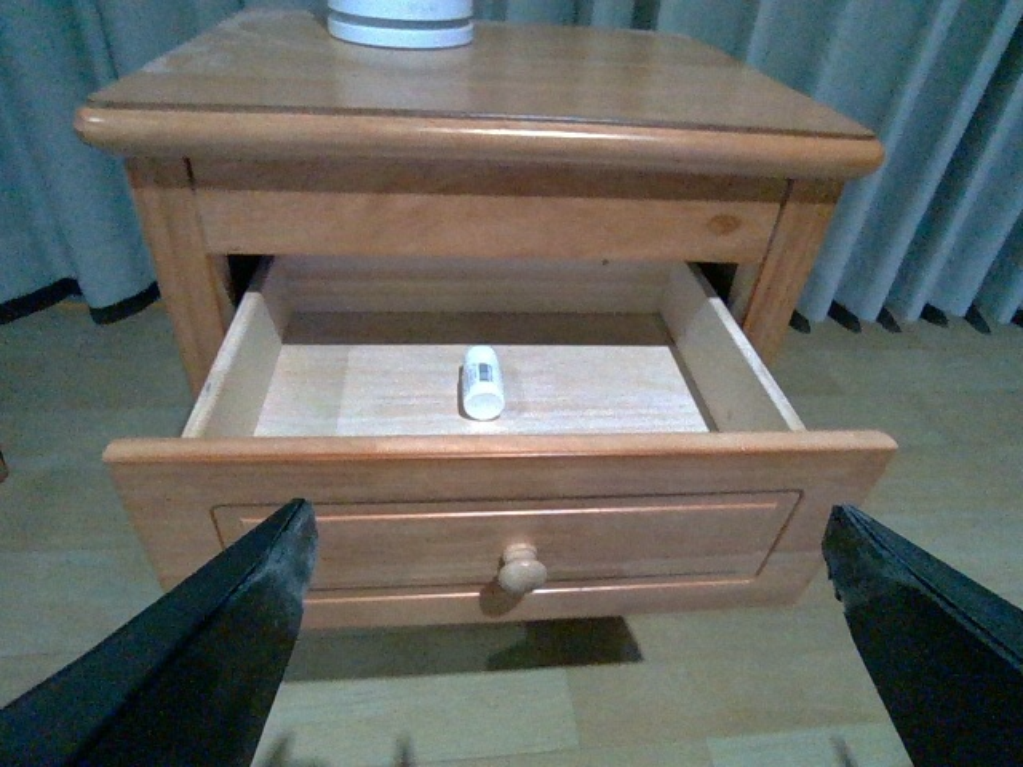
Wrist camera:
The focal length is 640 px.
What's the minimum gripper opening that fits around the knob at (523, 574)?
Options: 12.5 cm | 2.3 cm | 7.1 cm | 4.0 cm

2.3 cm

